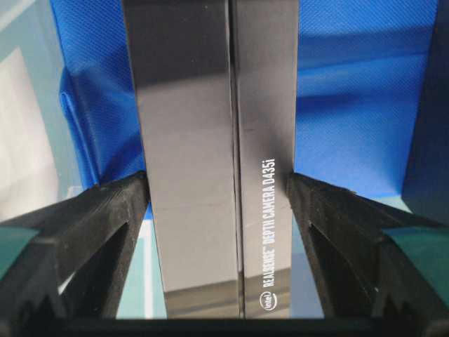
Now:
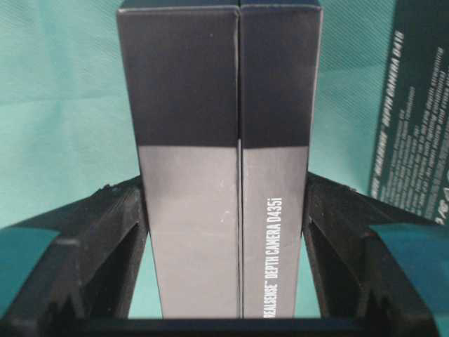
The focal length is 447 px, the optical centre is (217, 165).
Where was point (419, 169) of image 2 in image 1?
out of view
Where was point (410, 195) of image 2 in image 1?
out of view
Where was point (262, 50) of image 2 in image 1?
out of view
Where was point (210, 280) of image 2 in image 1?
out of view
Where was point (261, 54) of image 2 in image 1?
out of view
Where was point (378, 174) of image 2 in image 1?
out of view
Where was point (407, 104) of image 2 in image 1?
out of view
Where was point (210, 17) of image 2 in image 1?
out of view
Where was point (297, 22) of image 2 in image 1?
out of view
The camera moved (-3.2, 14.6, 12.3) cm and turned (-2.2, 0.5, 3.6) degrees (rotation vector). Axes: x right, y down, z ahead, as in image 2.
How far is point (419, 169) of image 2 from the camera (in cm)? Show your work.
Match in image 1: out of view, so can't triangulate
Estimated depth ≈ 21.6 cm
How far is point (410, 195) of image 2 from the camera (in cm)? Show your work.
Match in image 1: out of view, so can't triangulate
Estimated depth ≈ 22.8 cm
